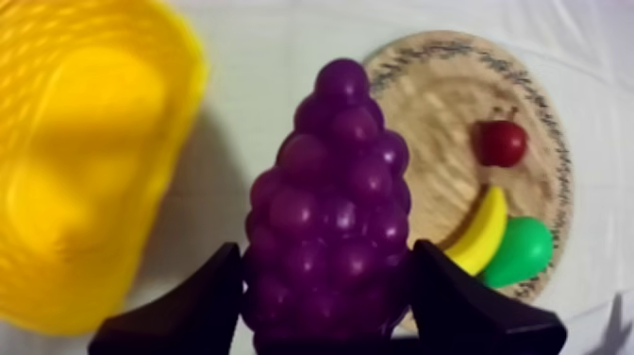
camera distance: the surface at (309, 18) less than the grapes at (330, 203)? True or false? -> false
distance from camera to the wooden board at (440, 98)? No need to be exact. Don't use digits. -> three hundred fifty-four millimetres
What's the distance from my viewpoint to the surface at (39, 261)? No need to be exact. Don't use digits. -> two hundred forty-nine millimetres
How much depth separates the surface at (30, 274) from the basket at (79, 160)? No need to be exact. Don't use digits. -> forty-two millimetres
